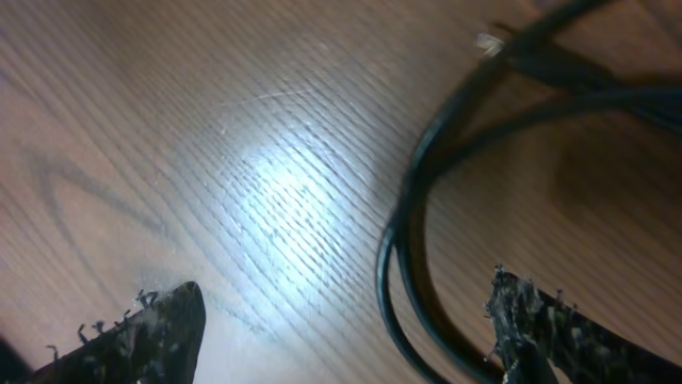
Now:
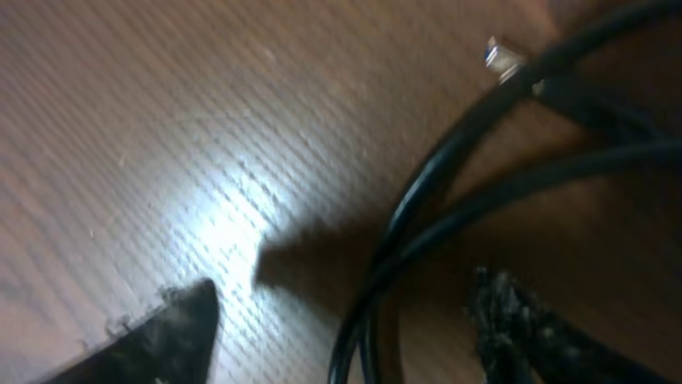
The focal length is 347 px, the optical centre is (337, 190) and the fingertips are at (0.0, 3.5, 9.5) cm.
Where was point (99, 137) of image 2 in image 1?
[206, 115]
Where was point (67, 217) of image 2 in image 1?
[188, 173]
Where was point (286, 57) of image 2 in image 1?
[336, 47]
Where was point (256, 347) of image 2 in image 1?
[325, 259]
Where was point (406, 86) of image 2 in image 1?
[424, 63]
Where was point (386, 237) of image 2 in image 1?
[412, 171]
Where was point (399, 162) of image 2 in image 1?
[420, 119]
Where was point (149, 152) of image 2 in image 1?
[241, 123]
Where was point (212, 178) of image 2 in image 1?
[287, 139]
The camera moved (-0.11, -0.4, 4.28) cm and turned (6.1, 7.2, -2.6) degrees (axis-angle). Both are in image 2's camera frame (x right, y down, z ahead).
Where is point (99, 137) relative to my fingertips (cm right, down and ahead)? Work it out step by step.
In image 1: (206, 115)
Lens distortion: small
Corrected for the turn = (206, 115) rotated by (-6.1, -7.2, 2.6) degrees = (159, 143)
Shift in x = 159 - 99 = 60 px
Pixels from centre = 159 - 337 = -178 px
Depth = (focal length * move right - pixels from centre * move ahead) / shift = (347 * (-0.11) - (-178) * 4.28) / 60 = (-38.17 - (-761.84)) / 60 = 723.67 / 60 = 12.1 cm
Right of the camera = (x - centre x) * depth / focal length = (99 - 337) * 12.1 / 347 = -8.3 cm
Down from the camera = (y - centre y) * depth / focal length = (137 - 190) * 12.1 / 347 = -1.8 cm
Offset = (right, down, depth) - fingertips = (-8.3, -1.8, 12.1) - (0.0, 3.5, 9.5) = (-8.3, -5.3, 2.6) cm
Would closing now pinch that exact spot? no
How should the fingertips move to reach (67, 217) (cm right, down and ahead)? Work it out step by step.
In image 1: (188, 173)
Lens distortion: small
Corrected for the turn = (188, 173) rotated by (-6.1, -7.2, 2.6) degrees = (133, 202)
Shift in x = 133 - 67 = 66 px
Pixels from centre = 133 - 337 = -204 px
Depth = (focal length * move right - pixels from centre * move ahead) / shift = (347 * (-0.11) - (-204) * 4.28) / 66 = (-38.17 - (-873.12)) / 66 = 834.95 / 66 = 12.7 cm
Right of the camera = (x - centre x) * depth / focal length = (67 - 337) * 12.7 / 347 = -9.9 cm
Down from the camera = (y - centre y) * depth / focal length = (217 - 190) * 12.7 / 347 = 1.0 cm
Offset = (right, down, depth) - fingertips = (-9.9, 1.0, 12.7) - (0.0, 3.5, 9.5) = (-9.9, -2.5, 3.2) cm
Would closing now pinch that exact spot? no
